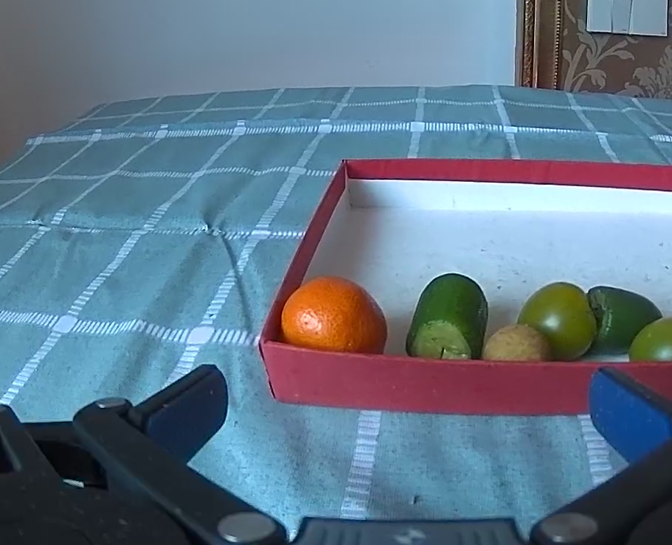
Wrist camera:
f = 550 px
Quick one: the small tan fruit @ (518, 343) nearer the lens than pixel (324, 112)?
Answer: Yes.
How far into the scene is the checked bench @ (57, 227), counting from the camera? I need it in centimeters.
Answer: 38.6 cm.
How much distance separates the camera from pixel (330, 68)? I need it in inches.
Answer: 33.4 in.
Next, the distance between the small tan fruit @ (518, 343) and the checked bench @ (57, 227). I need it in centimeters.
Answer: 34.6 cm.
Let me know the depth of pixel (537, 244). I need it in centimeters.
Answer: 30.8 cm.
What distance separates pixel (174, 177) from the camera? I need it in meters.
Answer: 0.450 m.
